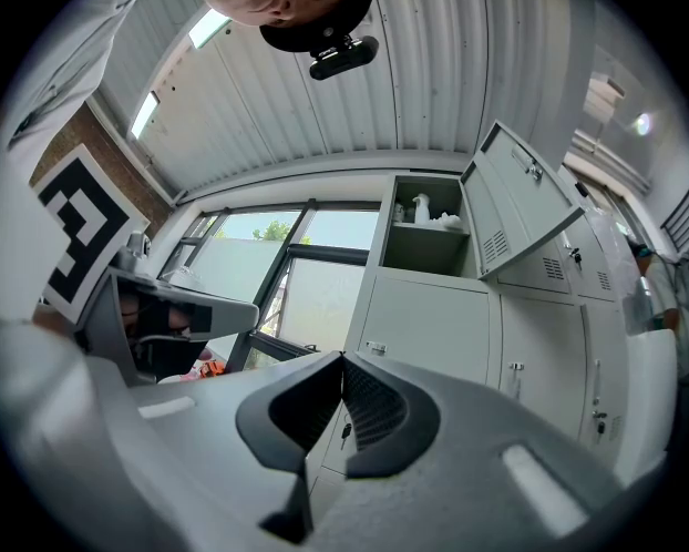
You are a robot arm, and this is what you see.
- camera-nearest of the spot at pixel (213, 313) and the closed door at (431, 322): the spot at pixel (213, 313)
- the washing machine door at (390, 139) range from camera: washing machine door not found
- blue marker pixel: blue marker not visible
